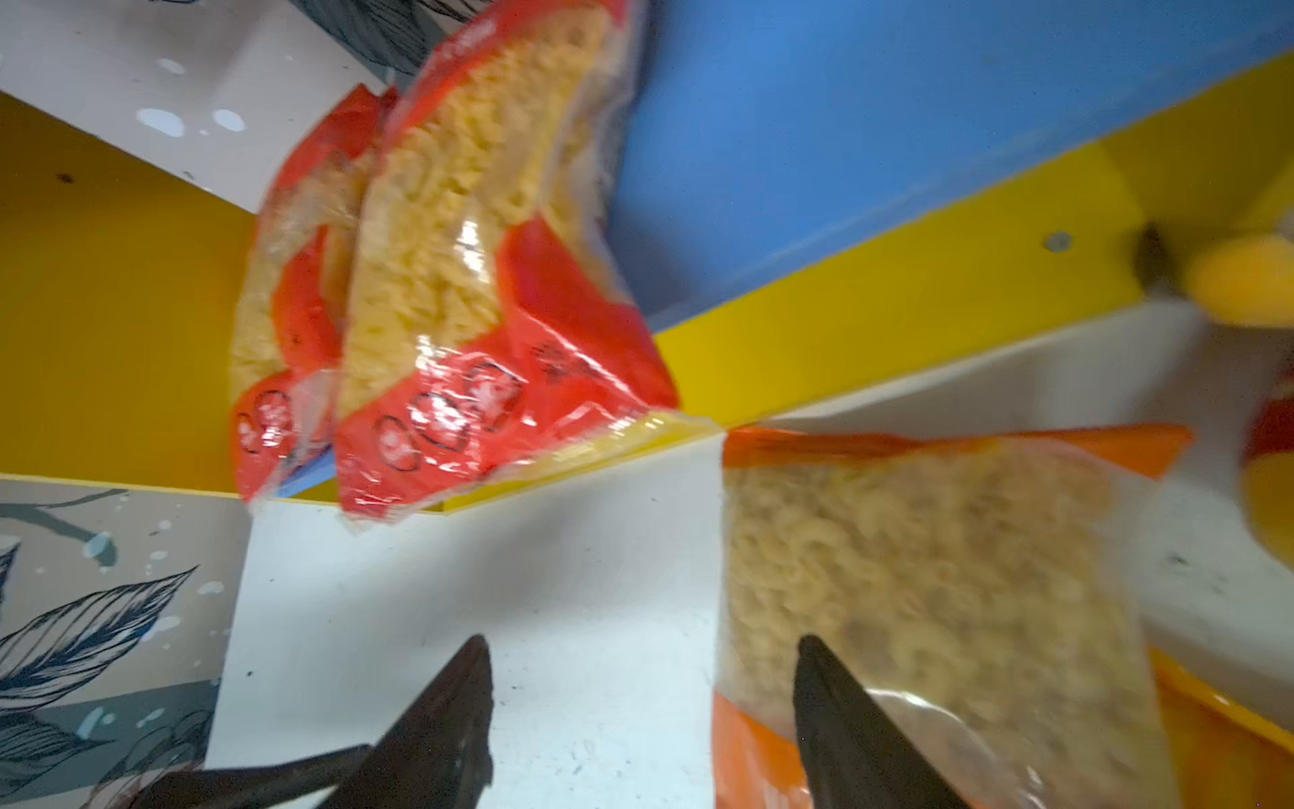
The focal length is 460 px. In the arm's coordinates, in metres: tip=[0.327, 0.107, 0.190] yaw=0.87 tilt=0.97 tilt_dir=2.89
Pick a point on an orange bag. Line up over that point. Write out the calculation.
Orange bag: pixel (285, 355)
Going straight down, the gripper lands at: (797, 619)
Offset right in the picture ≈ -0.181 m
Offset up in the picture ≈ 0.106 m
Picture right, in the arm's axes = (cos(yaw), sin(yaw)) = (cos(0.87), sin(0.87)) = (0.645, 0.764)
Picture up, in the arm's axes = (-sin(yaw), cos(yaw)) = (-0.764, 0.645)
Move = offset right × picture right + offset up × picture up = -0.181 × (0.645, 0.764) + 0.106 × (-0.764, 0.645) = (-0.198, -0.070) m
Goal = tip + move = (0.327, 0.107) + (-0.198, -0.070) = (0.129, 0.037) m
Length of the move = √((-0.198)² + (-0.070)²) = 0.210 m
Lined up to begin with (within 0.02 m)? 0.210 ≥ 0.02, so no
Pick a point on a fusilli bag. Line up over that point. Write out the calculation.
Fusilli bag: pixel (937, 554)
Going straight down, the gripper lands at: (797, 619)
Offset right in the picture ≈ 0.055 m
Offset up in the picture ≈ 0.022 m
Picture right, in the arm's axes = (cos(yaw), sin(yaw)) = (cos(0.87), sin(0.87)) = (0.645, 0.764)
Picture up, in the arm's axes = (-sin(yaw), cos(yaw)) = (-0.764, 0.645)
Move = offset right × picture right + offset up × picture up = 0.055 × (0.645, 0.764) + 0.022 × (-0.764, 0.645) = (0.019, 0.056) m
Goal = tip + move = (0.327, 0.107) + (0.019, 0.056) = (0.346, 0.163) m
Length of the move = √(0.019² + 0.056²) = 0.059 m
Lined up to begin with (within 0.02 m)? 0.059 ≥ 0.02, so no
